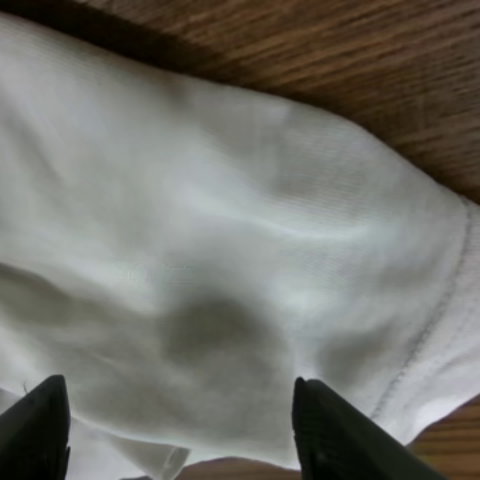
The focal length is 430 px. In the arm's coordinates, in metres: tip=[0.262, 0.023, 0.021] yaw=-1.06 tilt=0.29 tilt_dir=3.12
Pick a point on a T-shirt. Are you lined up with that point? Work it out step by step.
T-shirt: at (167, 228)
Going straight down, the gripper lands at: (204, 316)
Offset right in the image ~ -0.009 m
Offset up in the image ~ 0.025 m
Image right, in the arm's axes = (cos(yaw), sin(yaw)) = (cos(-1.06), sin(-1.06)) = (0.489, -0.872)
Image up, in the arm's axes = (-sin(yaw), cos(yaw)) = (0.872, 0.489)
Move = offset right * image right + offset up * image up = -0.009 * (0.489, -0.872) + 0.025 * (0.872, 0.489) = (0.017, 0.020) m
Target = tip + move = (0.262, 0.023) + (0.017, 0.020) = (0.279, 0.043) m
Length of the move = sqrt(0.017**2 + 0.020**2) = 0.026 m
Lined up (within 0.02 m)? 0.026 >= 0.02, so no
